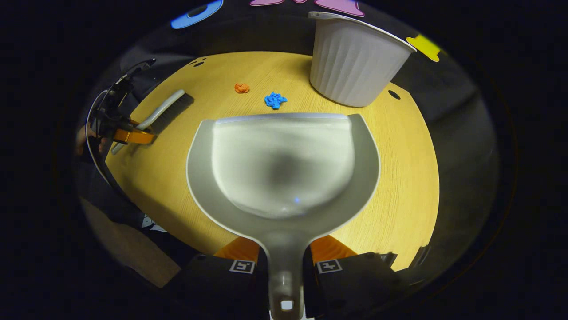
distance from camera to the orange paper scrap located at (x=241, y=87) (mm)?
About 287mm
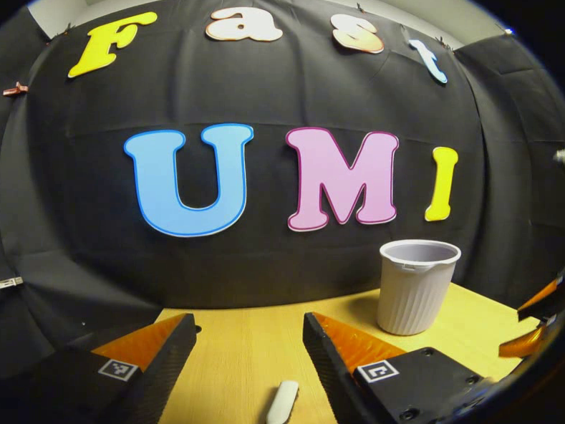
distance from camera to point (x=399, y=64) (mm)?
About 577mm
